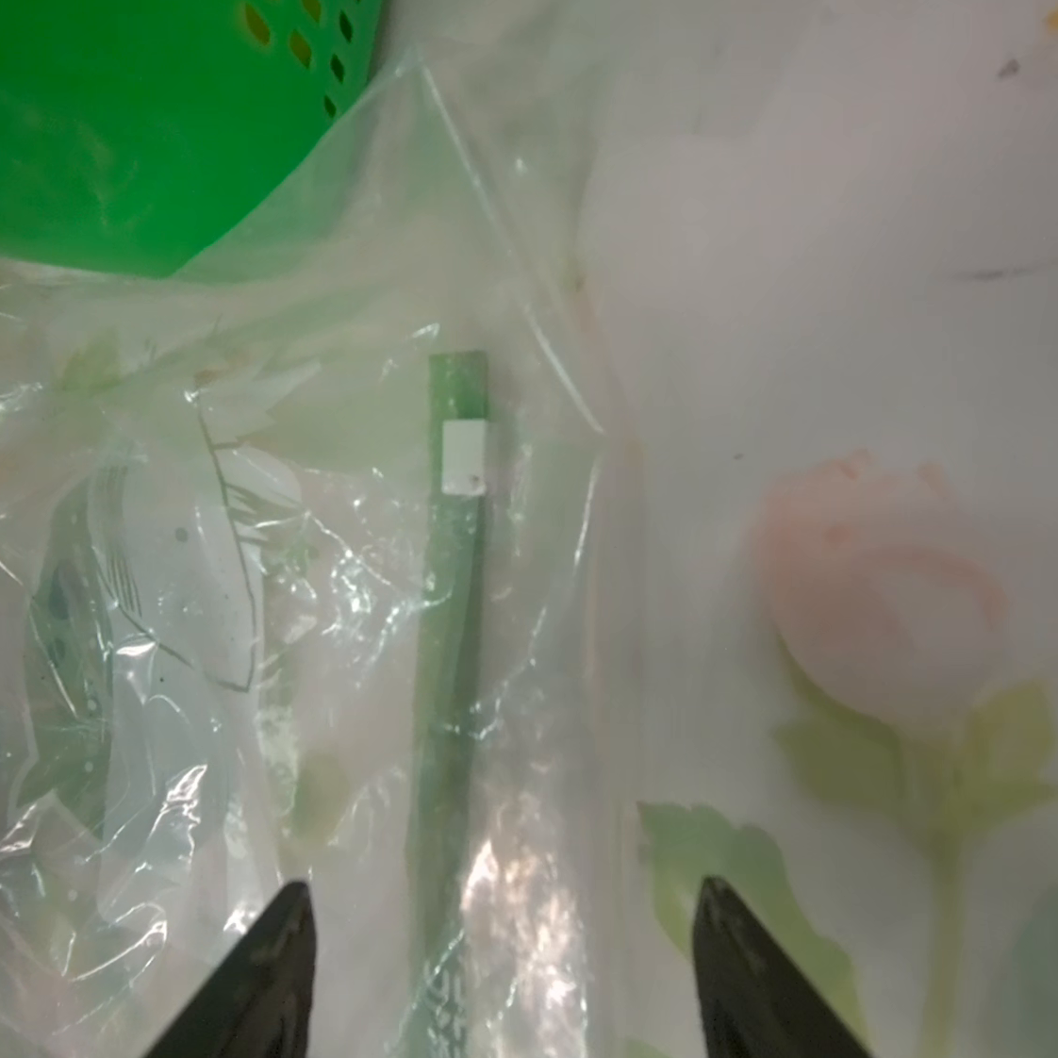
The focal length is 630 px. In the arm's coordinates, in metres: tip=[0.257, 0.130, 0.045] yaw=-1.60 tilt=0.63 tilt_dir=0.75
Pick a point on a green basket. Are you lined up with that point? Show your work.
Green basket: at (57, 108)
Going straight down, the gripper lands at: (593, 804)
Gap right in the image ≈ -0.065 m
Gap up in the image ≈ 0.112 m
Image right, in the arm's axes = (cos(yaw), sin(yaw)) = (cos(-1.60), sin(-1.60)) = (-0.029, -1.000)
Image up, in the arm's axes = (-sin(yaw), cos(yaw)) = (1.000, -0.029)
Move = gap right * image right + gap up * image up = -0.065 * (-0.029, -1.000) + 0.112 * (1.000, -0.029) = (0.114, 0.062) m
Goal = tip + move = (0.257, 0.130) + (0.114, 0.062) = (0.371, 0.192) m
Length of the move = sqrt(0.114^2 + 0.062^2) = 0.130 m
Lined up (within 0.02 m)? 0.130 >= 0.02, so no
